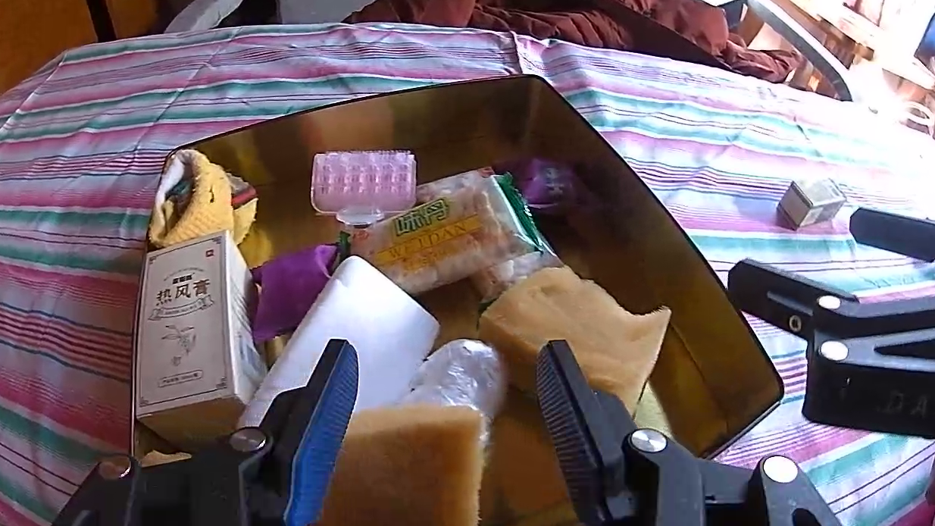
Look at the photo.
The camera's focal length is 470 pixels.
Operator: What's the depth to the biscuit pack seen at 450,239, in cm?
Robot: 24.3 centimetres
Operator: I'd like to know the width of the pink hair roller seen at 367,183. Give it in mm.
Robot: 65 millimetres
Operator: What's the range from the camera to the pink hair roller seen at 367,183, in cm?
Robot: 28.3 centimetres
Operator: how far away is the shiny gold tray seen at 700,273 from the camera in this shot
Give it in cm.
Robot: 21.4 centimetres
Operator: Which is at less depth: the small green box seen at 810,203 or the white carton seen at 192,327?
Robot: The white carton
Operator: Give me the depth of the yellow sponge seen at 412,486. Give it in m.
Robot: 0.133 metres
